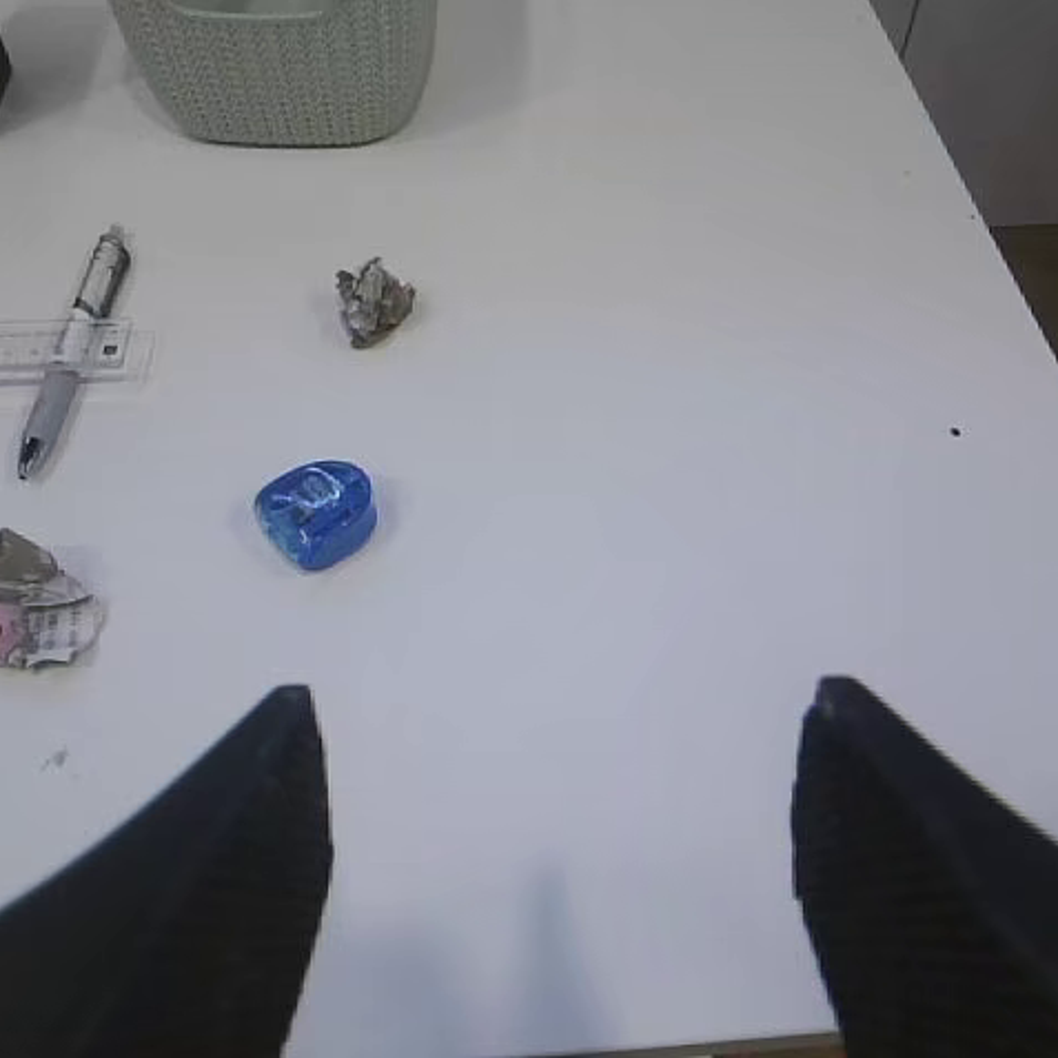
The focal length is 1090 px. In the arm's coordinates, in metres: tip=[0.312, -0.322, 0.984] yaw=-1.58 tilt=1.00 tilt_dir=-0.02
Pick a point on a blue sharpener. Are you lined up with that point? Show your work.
Blue sharpener: at (313, 513)
Going straight down, the gripper lands at: (527, 999)
Error right in the image ≈ -0.076 m
Error up in the image ≈ 0.157 m
Image right, in the arm's axes = (cos(yaw), sin(yaw)) = (cos(-1.58), sin(-1.58)) = (-0.009, -1.000)
Image up, in the arm's axes = (-sin(yaw), cos(yaw)) = (1.000, -0.009)
Move = error right · image right + error up · image up = -0.076 · (-0.009, -1.000) + 0.157 · (1.000, -0.009) = (0.158, 0.075) m
New position = tip + move = (0.312, -0.322) + (0.158, 0.075) = (0.470, -0.247) m
Distance to move = √(0.158² + 0.075²) = 0.175 m
Lined up (within 0.02 m)? 0.175 ≥ 0.02, so no
